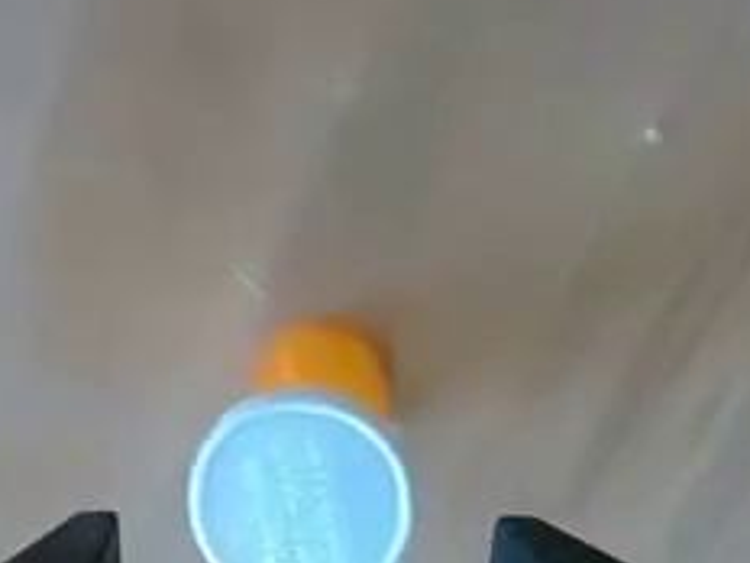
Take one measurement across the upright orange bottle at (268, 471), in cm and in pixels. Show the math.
Real span ≈ 2.5 cm
Opposite edges: (189, 483), (400, 452)
Span in pixels = √((400 - 189)² + (483 - 452)²) = 213 px
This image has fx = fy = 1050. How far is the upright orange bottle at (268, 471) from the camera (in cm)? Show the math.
Depth = focal length × real span / span in pixels = 1050 × 2.5 / 213 = 12.3 cm
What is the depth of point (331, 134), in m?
0.172
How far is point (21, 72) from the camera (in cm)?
17.7
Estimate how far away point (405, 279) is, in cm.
17.7
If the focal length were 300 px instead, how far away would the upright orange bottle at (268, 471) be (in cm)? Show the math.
Depth = focal length × real span / span in pixels = 300 × 2.5 / 213 = 3.5 cm
